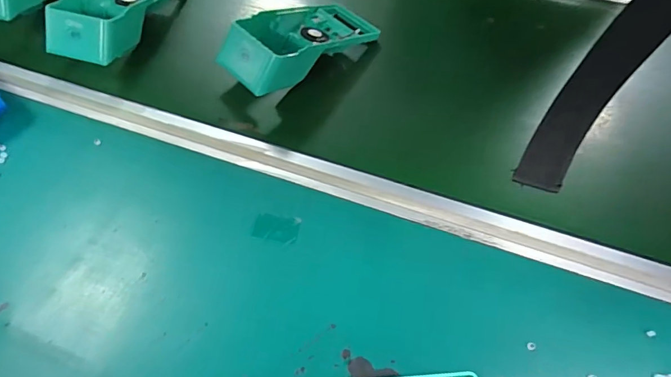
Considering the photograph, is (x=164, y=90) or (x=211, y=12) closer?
(x=164, y=90)

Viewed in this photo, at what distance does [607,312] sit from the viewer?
12.63 inches

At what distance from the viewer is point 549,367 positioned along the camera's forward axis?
0.301 m

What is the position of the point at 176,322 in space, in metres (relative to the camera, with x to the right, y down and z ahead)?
(-0.122, 0.103, 0.301)

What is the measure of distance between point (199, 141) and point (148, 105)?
0.080 metres

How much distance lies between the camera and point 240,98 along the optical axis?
43.6 centimetres

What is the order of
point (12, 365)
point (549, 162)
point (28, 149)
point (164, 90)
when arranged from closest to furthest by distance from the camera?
point (549, 162), point (12, 365), point (28, 149), point (164, 90)

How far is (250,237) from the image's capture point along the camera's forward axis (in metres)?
0.341

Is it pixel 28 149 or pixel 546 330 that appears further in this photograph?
pixel 28 149

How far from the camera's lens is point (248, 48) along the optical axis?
0.408 meters

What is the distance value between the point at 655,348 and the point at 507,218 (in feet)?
0.455

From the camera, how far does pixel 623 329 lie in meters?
0.317

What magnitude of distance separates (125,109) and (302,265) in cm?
25.7

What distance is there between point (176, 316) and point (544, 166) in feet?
0.901

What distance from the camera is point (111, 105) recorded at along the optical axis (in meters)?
0.416

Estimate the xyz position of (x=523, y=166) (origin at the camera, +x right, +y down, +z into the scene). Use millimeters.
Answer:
(108, -13, 237)

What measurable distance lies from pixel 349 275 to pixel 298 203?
7.8 cm

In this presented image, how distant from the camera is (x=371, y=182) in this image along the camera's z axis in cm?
38.6

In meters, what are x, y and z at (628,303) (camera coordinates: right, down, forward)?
(0.229, 0.090, 0.326)

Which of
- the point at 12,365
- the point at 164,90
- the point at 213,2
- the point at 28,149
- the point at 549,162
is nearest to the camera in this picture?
the point at 549,162

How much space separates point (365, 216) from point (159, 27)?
366 mm

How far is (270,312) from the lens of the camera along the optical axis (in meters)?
0.321

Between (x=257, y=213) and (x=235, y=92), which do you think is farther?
(x=235, y=92)
